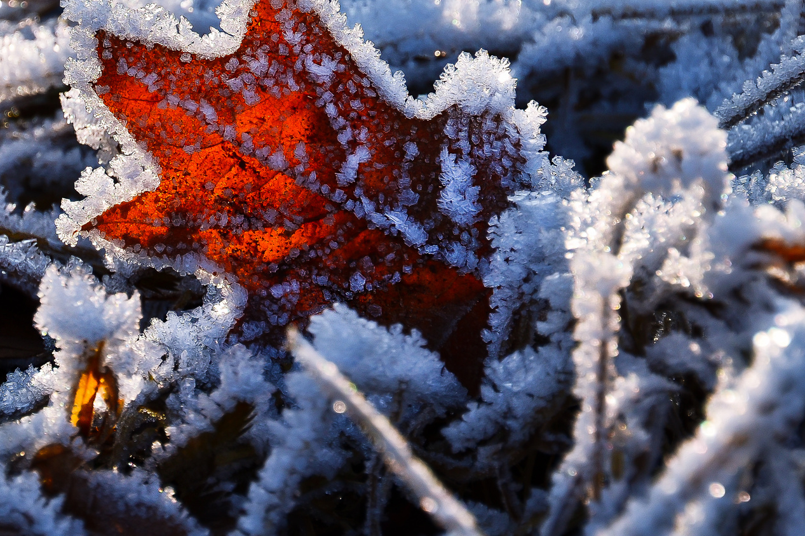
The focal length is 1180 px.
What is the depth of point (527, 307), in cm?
13.3
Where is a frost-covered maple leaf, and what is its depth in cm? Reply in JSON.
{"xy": [300, 156], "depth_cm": 13.5}
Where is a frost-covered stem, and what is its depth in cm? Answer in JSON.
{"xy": [803, 64], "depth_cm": 14.7}
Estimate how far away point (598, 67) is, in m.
0.184
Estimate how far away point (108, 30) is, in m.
0.130
